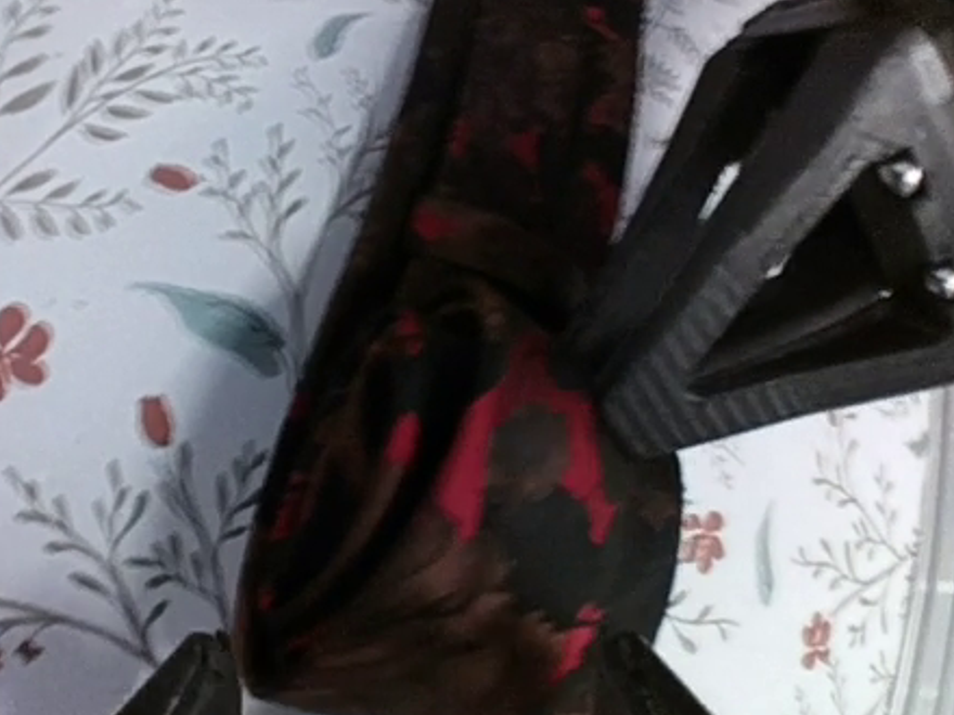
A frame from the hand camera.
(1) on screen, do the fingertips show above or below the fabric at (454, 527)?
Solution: below
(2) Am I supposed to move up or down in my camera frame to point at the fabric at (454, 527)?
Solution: up
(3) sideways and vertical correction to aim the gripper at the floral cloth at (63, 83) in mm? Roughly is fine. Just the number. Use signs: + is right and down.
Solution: -72, -68
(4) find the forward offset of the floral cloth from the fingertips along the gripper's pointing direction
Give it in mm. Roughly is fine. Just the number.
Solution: 80
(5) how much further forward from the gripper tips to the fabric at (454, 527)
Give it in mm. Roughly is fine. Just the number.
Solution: 11
